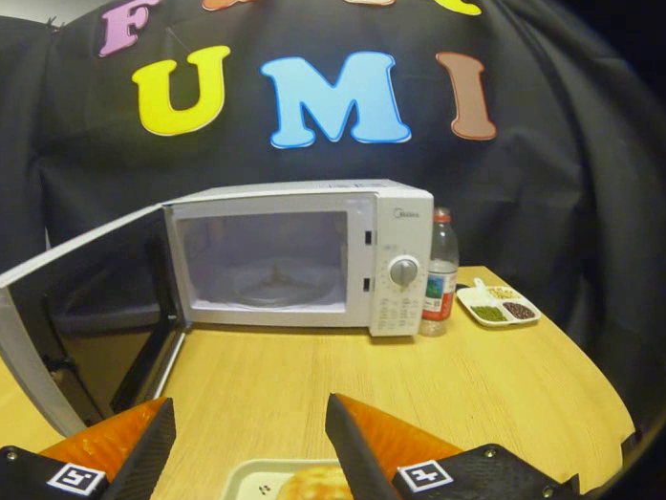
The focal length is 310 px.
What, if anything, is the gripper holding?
Nothing
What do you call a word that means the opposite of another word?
A word with the opposite meaning is called an antonym.
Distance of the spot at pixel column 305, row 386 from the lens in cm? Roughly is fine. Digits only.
36
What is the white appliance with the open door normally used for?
Heating food
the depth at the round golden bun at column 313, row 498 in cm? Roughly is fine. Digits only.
17
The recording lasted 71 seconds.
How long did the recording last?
71 seconds
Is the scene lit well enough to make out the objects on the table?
Yes, the table and the objects on it are clearly lit.
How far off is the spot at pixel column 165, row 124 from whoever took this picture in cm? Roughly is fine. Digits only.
73
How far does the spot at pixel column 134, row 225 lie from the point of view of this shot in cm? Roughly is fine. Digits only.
31
